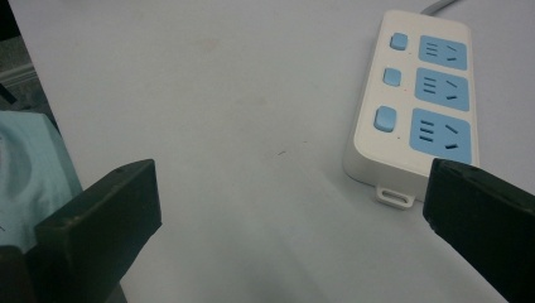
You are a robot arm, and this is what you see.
[request] Measure the width of the blue switch button near <385, 115> from the image. A rough figure will do. Reply in plain English.
[reply] About 12 millimetres, judging by the image.
[request] What's the z-distance of the white power strip near <415, 125> from the camera? A rough figure will do. Reply in plain English.
[reply] The camera is 168 millimetres from the white power strip near <415, 125>.
[request] Any idea how wide the white power strip near <415, 125> is? A rough figure will do. Reply in plain English.
[reply] My estimate is 71 millimetres.
[request] How far is the blue switch button near <385, 115> from me, looking through this camera? A rough figure will do. Reply in plain English.
[reply] 170 millimetres or so.
